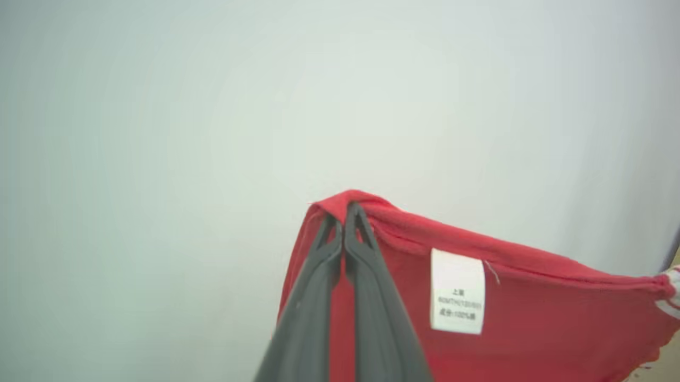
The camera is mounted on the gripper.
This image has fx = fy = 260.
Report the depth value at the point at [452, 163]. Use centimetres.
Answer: 50.2 cm
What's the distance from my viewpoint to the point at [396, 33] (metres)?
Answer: 0.412 m
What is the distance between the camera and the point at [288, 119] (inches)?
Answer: 16.3 in
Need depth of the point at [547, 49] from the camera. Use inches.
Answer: 18.8 in
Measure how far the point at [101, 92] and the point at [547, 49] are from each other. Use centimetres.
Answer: 71.8 cm
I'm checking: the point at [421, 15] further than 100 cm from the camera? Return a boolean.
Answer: False
